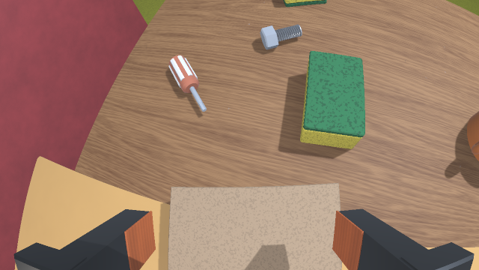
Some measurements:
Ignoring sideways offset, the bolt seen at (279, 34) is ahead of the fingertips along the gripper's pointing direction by 164 mm.
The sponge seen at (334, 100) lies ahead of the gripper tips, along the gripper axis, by 99 mm.
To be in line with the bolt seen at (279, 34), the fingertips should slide 43 mm to the right.
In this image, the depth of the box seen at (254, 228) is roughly 174 mm.
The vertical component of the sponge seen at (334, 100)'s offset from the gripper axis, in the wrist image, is 79 mm up.
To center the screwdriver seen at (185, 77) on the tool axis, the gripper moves 65 mm to the left and 113 mm up.
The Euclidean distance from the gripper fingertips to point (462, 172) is 268 mm.
